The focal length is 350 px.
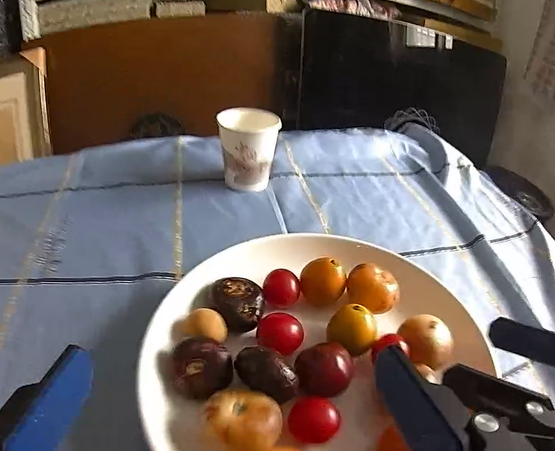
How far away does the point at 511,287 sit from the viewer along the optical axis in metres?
0.325

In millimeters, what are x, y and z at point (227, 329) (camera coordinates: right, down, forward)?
(-36, 77, 252)

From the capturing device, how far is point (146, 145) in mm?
492

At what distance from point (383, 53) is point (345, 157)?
0.824m

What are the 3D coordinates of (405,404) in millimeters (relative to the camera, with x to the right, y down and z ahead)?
(39, 51, 90)

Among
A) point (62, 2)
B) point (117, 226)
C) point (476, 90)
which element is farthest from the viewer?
point (476, 90)

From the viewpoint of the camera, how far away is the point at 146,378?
18.5 cm

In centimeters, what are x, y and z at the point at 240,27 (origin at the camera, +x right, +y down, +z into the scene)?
(-10.2, -65.7, 104.1)

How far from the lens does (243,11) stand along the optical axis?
1080 mm

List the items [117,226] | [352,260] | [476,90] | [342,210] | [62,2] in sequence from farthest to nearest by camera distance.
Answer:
[476,90] > [62,2] > [342,210] > [117,226] > [352,260]

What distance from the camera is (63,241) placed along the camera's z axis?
1.058 feet

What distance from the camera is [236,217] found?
0.385m

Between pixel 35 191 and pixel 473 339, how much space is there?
0.520m

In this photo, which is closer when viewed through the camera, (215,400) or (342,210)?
(215,400)

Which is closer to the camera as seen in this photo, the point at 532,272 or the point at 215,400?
the point at 215,400

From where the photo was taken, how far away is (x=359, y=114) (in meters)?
1.214

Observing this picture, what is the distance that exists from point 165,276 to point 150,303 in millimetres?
34

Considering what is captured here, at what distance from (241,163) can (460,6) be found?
1375mm

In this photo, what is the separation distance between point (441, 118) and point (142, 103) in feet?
3.757

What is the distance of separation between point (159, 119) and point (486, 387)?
119.5cm

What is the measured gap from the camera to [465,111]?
130.8 cm

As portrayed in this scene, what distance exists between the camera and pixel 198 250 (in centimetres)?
33.5

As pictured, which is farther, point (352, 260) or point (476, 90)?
point (476, 90)
